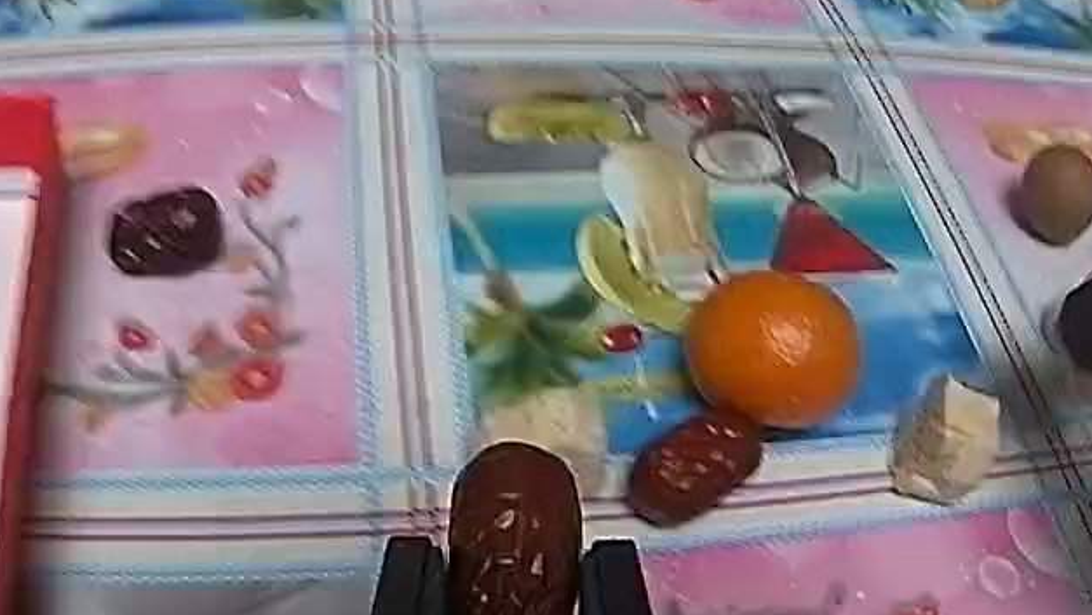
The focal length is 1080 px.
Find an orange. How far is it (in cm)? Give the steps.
Pixel: (768, 344)
Edge pixels: (693, 312), (853, 381)
Span in pixels = √((853 - 693)² + (381 - 312)²) = 174 px
Actual span ≈ 3.5 cm
Depth = focal length · actual span / span in pixels = 1080 · 3.5 / 174 = 21.7 cm
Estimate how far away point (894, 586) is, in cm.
19.6
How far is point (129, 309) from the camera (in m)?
0.22
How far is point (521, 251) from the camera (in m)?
0.25
